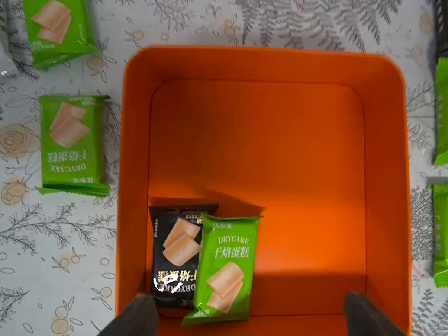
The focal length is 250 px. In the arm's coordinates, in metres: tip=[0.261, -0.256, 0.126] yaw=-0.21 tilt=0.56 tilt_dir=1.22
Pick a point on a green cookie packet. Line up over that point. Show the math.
Green cookie packet: at (229, 237)
Spot straight below the gripper: (234, 247)
Offset right in the image ~ -0.004 m
Offset up in the image ~ 0.007 m
Image right, in the arm's axes = (cos(yaw), sin(yaw)) = (cos(-0.21), sin(-0.21)) = (0.978, -0.208)
Image up, in the arm's axes = (-sin(yaw), cos(yaw)) = (0.208, 0.978)
Move = offset right * image right + offset up * image up = -0.004 * (0.978, -0.208) + 0.007 * (0.208, 0.978) = (-0.002, 0.008) m
New position = tip + move = (0.261, -0.256) + (-0.002, 0.008) = (0.259, -0.248) m
Distance to move = sqrt((-0.002)**2 + 0.008**2) = 0.008 m
Already lined up (within 0.02 m)? 0.008 < 0.02, so yes
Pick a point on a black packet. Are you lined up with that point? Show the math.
Black packet: at (174, 278)
Spot straight below the gripper: (234, 247)
Offset right in the image ~ -0.045 m
Offset up in the image ~ -0.023 m
Image right, in the arm's axes = (cos(yaw), sin(yaw)) = (cos(-0.21), sin(-0.21)) = (0.978, -0.208)
Image up, in the arm's axes = (-sin(yaw), cos(yaw)) = (0.208, 0.978)
Move = offset right * image right + offset up * image up = -0.045 * (0.978, -0.208) + (-0.023) * (0.208, 0.978) = (-0.049, -0.013) m
New position = tip + move = (0.261, -0.256) + (-0.049, -0.013) = (0.212, -0.269) m
Distance to move = sqrt((-0.049)**2 + (-0.013)**2) = 0.051 m
Lined up (within 0.02 m)? 0.051 >= 0.02, so no
